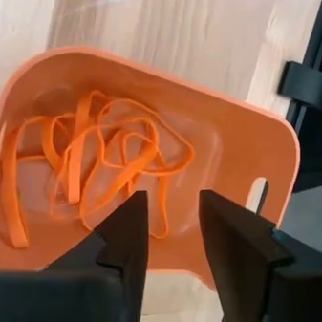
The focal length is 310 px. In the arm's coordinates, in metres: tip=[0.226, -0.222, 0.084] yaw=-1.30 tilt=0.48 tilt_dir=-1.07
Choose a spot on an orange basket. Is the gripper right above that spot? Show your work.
Orange basket: at (237, 130)
Where the gripper would land: (96, 155)
Gap right in the picture ≈ 0.082 m
Gap up in the picture ≈ 0.012 m
Picture right, in the arm's axes = (cos(yaw), sin(yaw)) = (cos(-1.30), sin(-1.30)) = (0.267, -0.964)
Picture up, in the arm's axes = (-sin(yaw), cos(yaw)) = (0.964, 0.267)
Move = gap right × picture right + gap up × picture up = 0.082 × (0.267, -0.964) + 0.012 × (0.964, 0.267) = (0.033, -0.076) m
Goal = tip + move = (0.226, -0.222) + (0.033, -0.076) = (0.259, -0.298) m
Distance to move = √(0.033² + (-0.076)²) = 0.083 m
Lined up (within 0.02 m)? 0.083 ≥ 0.02, so no
